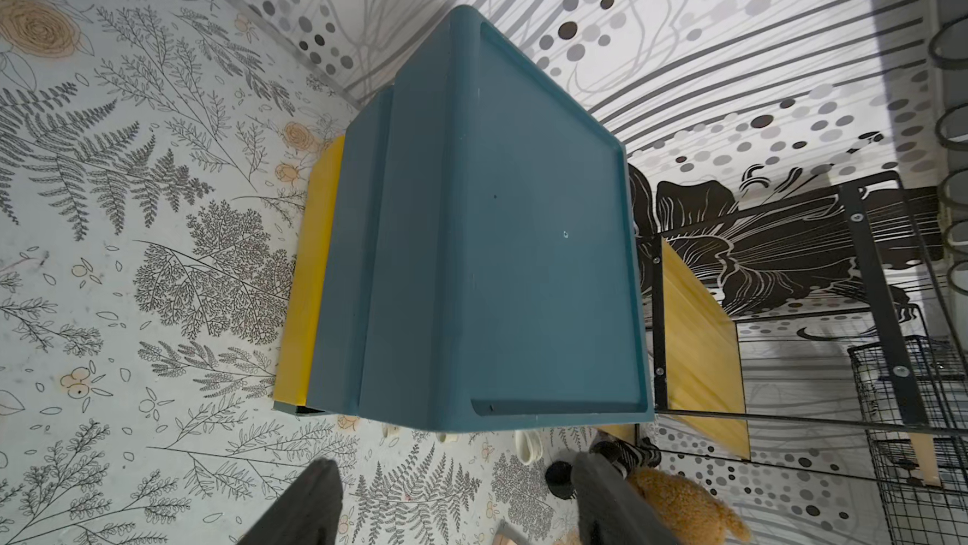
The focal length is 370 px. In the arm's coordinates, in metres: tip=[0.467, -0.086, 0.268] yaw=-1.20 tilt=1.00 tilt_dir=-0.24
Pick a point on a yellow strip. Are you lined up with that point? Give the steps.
Yellow strip: pixel (315, 235)
Spot straight below the gripper: (227, 411)
Error right in the picture ≈ 0.033 m
Error up in the picture ≈ 0.126 m
Picture right, in the arm's axes = (cos(yaw), sin(yaw)) = (cos(-1.20), sin(-1.20)) = (0.362, -0.932)
Picture up, in the arm's axes = (-sin(yaw), cos(yaw)) = (0.932, 0.362)
Move = error right * picture right + error up * picture up = 0.033 * (0.362, -0.932) + 0.126 * (0.932, 0.362) = (0.129, 0.015) m
Target = tip + move = (0.467, -0.086) + (0.129, 0.015) = (0.596, -0.071) m
Distance to move = sqrt(0.129^2 + 0.015^2) = 0.130 m
Lined up (within 0.02 m)? 0.130 >= 0.02, so no
